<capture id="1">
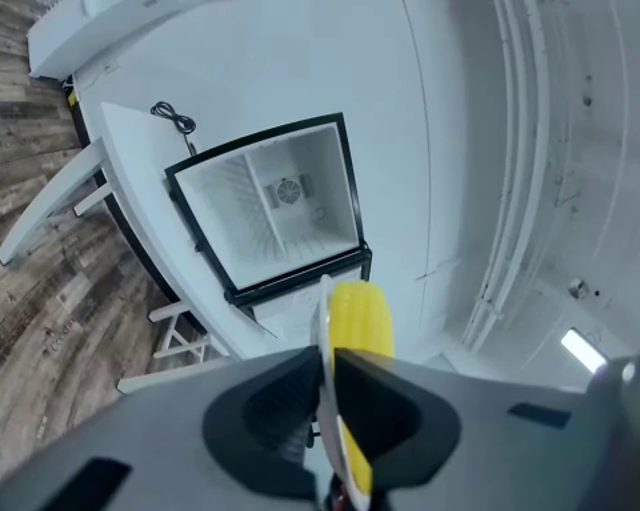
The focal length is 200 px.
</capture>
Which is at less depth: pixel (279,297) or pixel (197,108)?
Pixel (279,297)
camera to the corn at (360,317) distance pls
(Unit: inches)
4.9 inches
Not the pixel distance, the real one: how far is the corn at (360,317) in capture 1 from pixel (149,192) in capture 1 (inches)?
19.3 inches
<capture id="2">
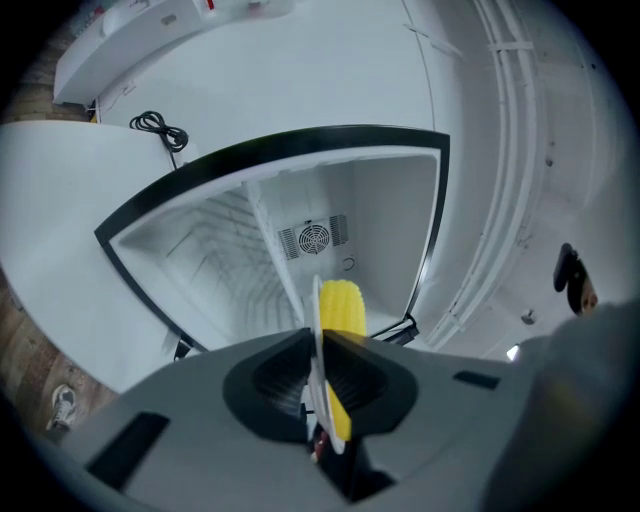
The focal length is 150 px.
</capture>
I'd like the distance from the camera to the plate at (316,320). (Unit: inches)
4.3 inches
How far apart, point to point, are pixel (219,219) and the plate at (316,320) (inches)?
12.5 inches
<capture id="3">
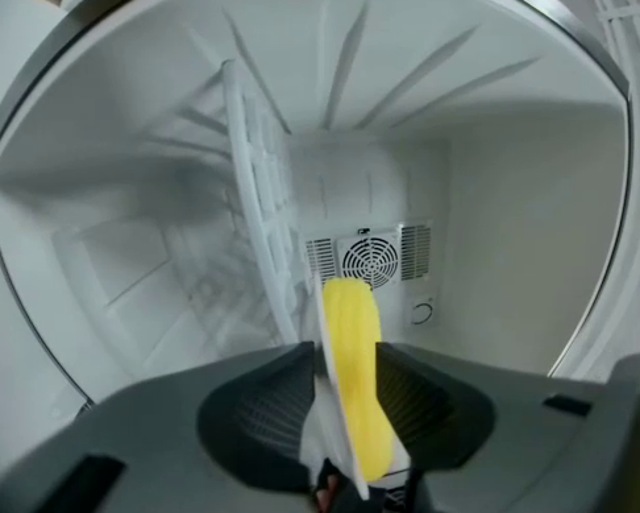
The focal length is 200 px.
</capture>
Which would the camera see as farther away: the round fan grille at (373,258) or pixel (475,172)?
The round fan grille at (373,258)
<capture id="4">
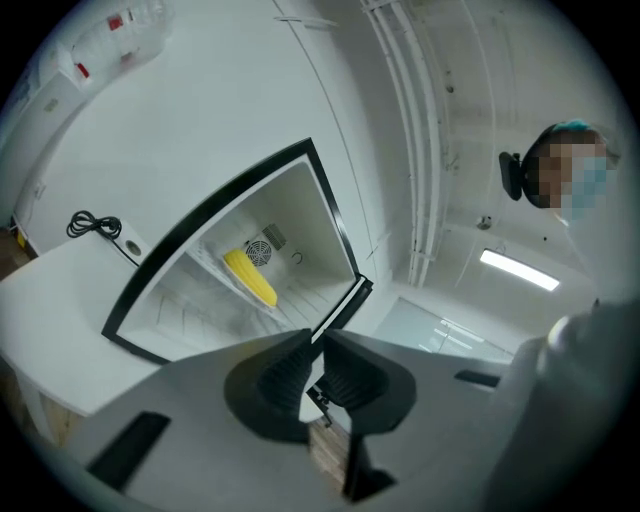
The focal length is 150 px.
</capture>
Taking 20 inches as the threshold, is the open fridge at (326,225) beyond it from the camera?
No
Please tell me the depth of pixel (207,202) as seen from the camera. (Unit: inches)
6.2 inches
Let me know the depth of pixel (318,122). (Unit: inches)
33.8 inches
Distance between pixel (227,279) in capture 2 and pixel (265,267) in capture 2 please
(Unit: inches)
4.2 inches
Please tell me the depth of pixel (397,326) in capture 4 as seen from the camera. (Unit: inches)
101.4 inches
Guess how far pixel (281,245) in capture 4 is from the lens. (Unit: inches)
19.1 inches
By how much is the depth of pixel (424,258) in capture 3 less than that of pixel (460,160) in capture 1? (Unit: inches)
41.4 inches
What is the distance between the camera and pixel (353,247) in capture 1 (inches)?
25.3 inches
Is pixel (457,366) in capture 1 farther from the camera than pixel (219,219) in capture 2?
Yes
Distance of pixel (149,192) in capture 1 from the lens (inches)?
14.0 inches
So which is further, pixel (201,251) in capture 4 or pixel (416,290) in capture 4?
Pixel (416,290) in capture 4
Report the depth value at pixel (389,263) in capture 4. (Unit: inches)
95.8 inches
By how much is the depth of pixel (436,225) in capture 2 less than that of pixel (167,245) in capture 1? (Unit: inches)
7.1 inches
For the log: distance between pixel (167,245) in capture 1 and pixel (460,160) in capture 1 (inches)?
75.1 inches
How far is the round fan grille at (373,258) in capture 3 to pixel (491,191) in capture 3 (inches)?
6.8 inches
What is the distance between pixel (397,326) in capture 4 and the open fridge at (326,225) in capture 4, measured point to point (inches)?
120.0 inches
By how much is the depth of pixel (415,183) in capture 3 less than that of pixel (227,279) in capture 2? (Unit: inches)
4.9 inches
